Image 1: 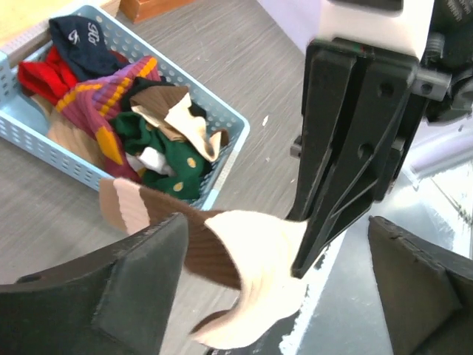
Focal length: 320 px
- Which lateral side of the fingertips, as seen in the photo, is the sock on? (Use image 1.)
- Left
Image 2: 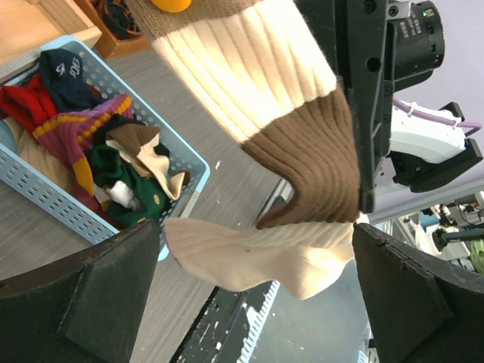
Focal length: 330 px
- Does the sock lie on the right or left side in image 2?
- Left
